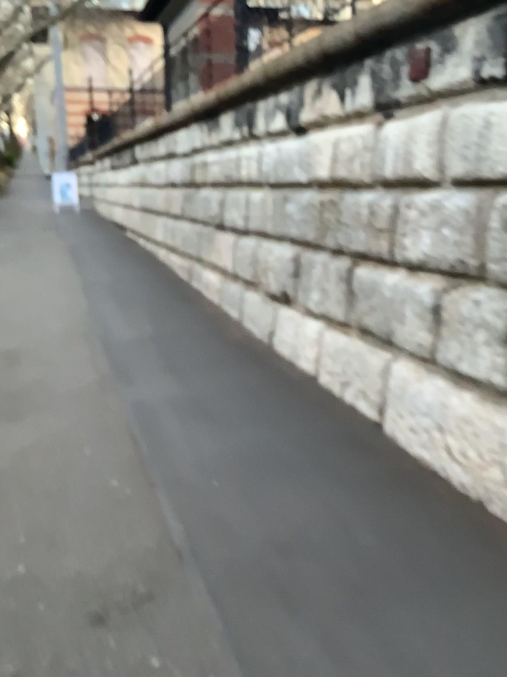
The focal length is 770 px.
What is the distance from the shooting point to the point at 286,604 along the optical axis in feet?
8.73

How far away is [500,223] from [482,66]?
0.80m

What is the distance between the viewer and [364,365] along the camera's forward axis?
191 inches

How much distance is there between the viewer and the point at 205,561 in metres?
2.95

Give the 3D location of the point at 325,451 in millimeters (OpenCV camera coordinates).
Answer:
(388, 604, 4136)

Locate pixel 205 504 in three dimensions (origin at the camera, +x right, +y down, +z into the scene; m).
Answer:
(-0.22, 0.74, 3.47)

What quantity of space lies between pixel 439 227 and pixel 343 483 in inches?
54.5

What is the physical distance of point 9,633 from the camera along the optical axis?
255cm

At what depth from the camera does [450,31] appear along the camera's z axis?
3842mm

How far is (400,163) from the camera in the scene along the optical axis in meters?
4.38

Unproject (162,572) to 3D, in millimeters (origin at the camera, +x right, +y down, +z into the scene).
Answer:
(-337, 865, 2884)

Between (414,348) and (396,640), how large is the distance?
2.02 metres

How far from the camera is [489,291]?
3.50 metres

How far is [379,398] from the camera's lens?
458 cm

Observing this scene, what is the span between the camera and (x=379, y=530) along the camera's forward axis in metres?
3.20

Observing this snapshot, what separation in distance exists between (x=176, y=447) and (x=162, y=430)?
1.01 ft

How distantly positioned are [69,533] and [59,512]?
0.24 meters
